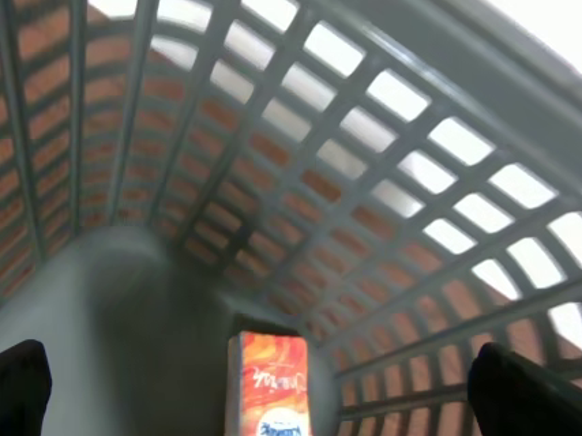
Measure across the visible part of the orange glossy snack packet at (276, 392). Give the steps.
Physical size ≈ 5.2 cm
Edge pixels: (228, 391), (307, 394)
Size in the image = √((307 - 228)² + (394 - 391)²) = 79 px
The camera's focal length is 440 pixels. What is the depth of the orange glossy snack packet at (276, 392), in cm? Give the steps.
Distance = focal length × physical size / size in the image = 440 × 5.2 / 79 = 29.0 cm
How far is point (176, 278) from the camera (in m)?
0.327
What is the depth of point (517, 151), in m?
0.190
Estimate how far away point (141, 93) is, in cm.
22.8
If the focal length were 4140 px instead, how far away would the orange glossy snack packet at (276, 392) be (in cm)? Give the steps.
Distance = focal length × physical size / size in the image = 4140 × 5.2 / 79 = 272.5 cm
